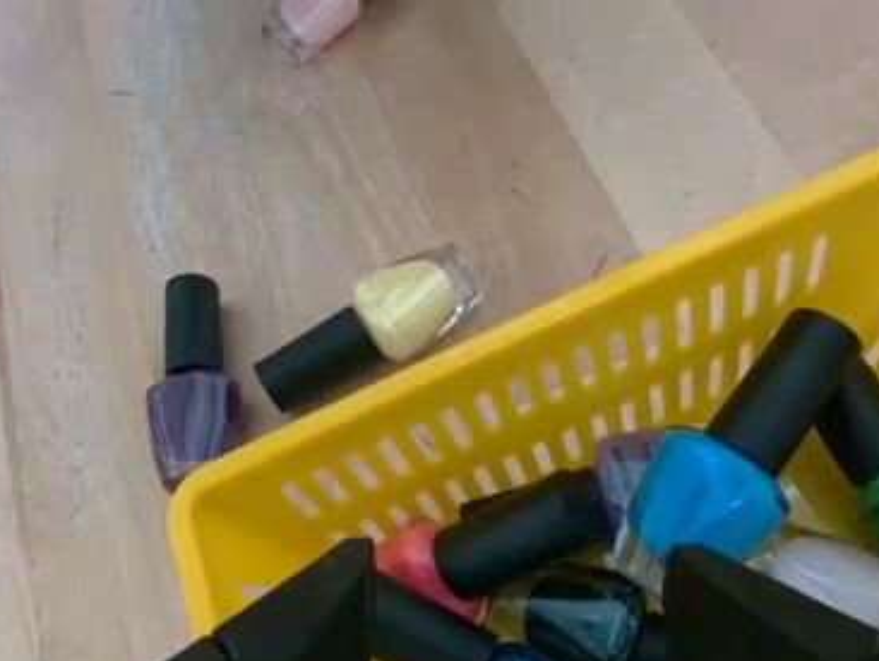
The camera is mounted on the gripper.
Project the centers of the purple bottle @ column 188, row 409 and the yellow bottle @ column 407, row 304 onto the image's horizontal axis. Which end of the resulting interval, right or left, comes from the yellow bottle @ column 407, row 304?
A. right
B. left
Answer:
A.
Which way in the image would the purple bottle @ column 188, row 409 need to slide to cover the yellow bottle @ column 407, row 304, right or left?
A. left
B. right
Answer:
B.
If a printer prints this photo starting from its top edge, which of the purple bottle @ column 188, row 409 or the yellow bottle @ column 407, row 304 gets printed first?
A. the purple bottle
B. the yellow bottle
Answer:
B.
